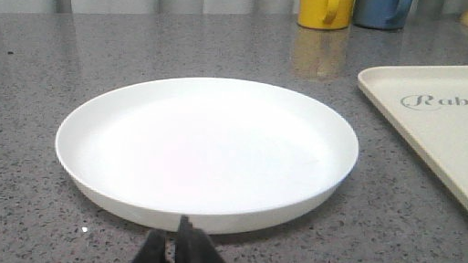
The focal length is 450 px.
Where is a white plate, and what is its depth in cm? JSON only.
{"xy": [237, 155], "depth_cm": 28.7}
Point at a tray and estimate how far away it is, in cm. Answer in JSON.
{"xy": [424, 100], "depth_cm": 36.1}
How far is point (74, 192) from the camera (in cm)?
25.5
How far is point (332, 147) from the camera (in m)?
0.28
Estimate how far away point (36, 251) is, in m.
0.21
